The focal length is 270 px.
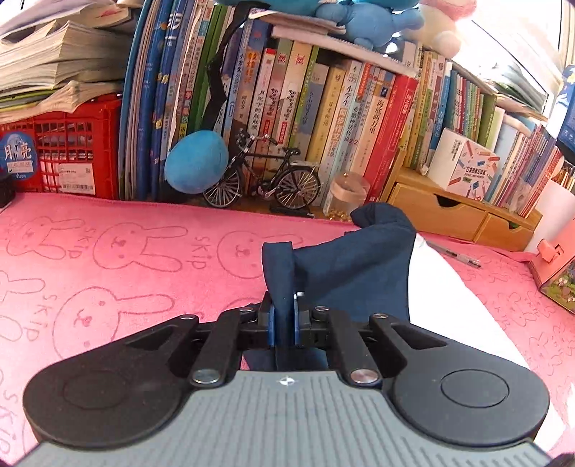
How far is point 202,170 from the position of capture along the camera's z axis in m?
0.275

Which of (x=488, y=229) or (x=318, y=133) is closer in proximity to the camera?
(x=318, y=133)

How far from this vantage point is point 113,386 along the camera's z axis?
4.8cm

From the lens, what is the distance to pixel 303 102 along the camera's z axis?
0.320 metres

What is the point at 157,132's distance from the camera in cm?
26.7

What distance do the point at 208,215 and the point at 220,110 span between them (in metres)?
0.130

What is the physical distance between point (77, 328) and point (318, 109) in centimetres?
36.8

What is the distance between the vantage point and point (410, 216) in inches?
15.37

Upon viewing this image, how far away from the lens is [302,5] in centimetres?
24.2

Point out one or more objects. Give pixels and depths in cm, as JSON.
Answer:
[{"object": "pink desk", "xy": [126, 259], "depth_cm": 22.3}]

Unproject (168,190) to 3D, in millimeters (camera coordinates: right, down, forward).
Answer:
(-148, -53, 311)

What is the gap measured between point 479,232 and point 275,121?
43.5cm

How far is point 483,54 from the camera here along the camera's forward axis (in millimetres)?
361

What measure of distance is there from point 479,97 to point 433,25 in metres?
0.166

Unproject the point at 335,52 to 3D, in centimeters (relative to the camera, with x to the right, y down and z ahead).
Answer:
(6.3, -23.3, 28.8)

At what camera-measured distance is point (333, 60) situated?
0.296m

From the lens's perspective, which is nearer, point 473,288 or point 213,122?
point 213,122

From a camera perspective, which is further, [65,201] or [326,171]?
[326,171]
